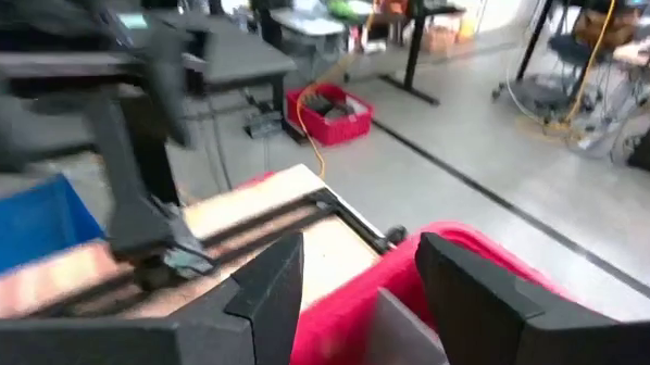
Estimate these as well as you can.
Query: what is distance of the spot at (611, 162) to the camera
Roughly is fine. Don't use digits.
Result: Ninety-eight inches.
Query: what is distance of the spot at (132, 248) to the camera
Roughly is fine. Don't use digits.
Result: Twenty inches.
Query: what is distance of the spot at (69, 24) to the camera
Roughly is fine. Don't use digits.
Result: Eight inches.
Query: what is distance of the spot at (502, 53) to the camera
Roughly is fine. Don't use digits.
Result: One hundred sixty-nine inches.
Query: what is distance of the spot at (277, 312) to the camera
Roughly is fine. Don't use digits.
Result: Three inches.
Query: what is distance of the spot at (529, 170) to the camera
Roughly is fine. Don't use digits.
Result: Ninety-three inches.
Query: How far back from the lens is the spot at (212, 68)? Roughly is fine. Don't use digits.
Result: Thirty-two inches.
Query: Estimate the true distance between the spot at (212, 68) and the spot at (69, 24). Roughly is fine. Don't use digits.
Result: Twenty-five inches.
